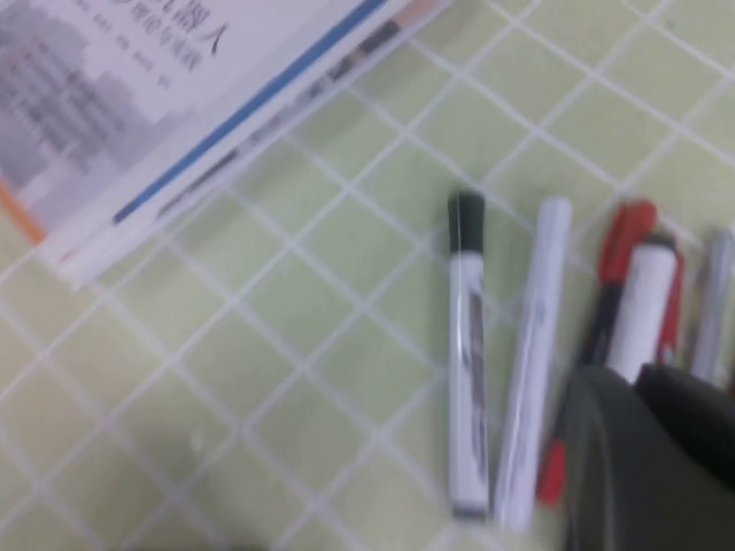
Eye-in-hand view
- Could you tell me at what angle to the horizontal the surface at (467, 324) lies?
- ~17°
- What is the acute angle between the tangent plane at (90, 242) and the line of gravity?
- ~9°
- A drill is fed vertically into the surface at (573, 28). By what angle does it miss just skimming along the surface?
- ~90°
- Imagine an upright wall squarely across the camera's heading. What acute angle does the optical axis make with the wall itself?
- ~19°
